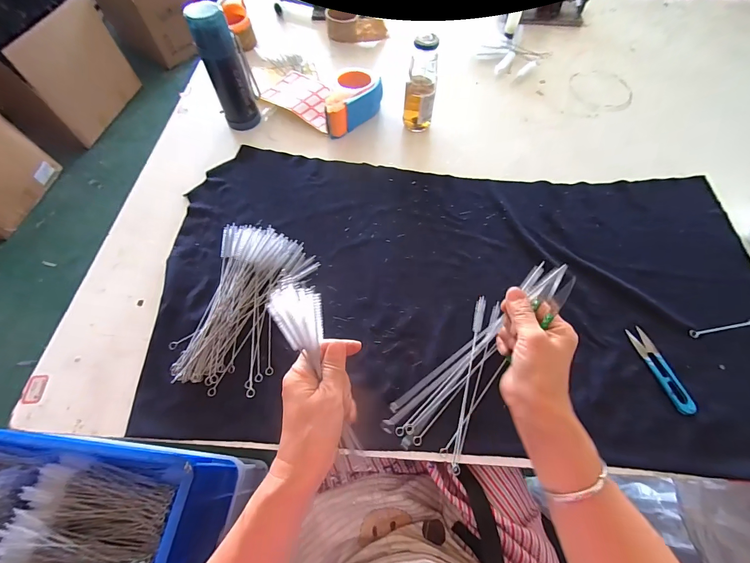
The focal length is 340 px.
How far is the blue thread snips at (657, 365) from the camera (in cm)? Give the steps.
Opposite edges: (634, 328), (694, 415)
Real size ≈ 15.2 cm
Apparent size = √((694 − 634)² + (415 − 328)²) = 106 px
Distance from the camera = focal length × real size / apparent size = 340 × 15.2 / 106 = 48.8 cm
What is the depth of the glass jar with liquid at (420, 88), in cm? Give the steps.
Opposite edges: (428, 33), (415, 131)
Real size ≈ 19.5 cm
Apparent size = √((428 − 415)² + (131 − 33)²) = 99 px
Distance from the camera = focal length × real size / apparent size = 340 × 19.5 / 99 = 67.0 cm
